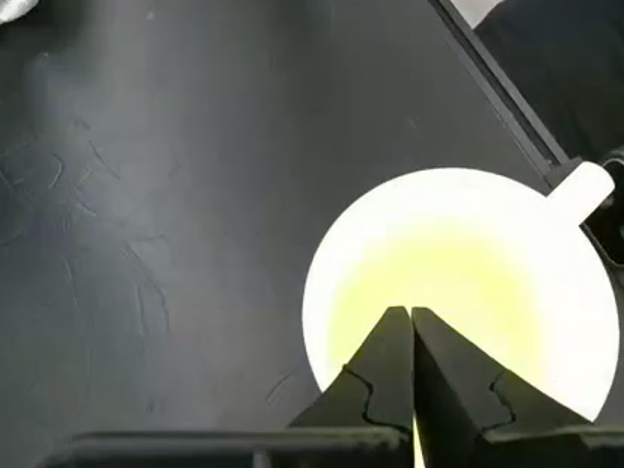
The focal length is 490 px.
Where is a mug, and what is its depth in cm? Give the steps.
Location: (454, 243)
Edge pixels: (305, 292), (612, 292)
Span in the image = 612 - 305 = 307 px
True span ~ 8.5 cm
Depth = focal length * true span / span in the image = 490 * 8.5 / 307 = 13.6 cm
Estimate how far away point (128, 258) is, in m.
0.23
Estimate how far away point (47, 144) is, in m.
0.25
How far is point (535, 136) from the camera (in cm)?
26.3
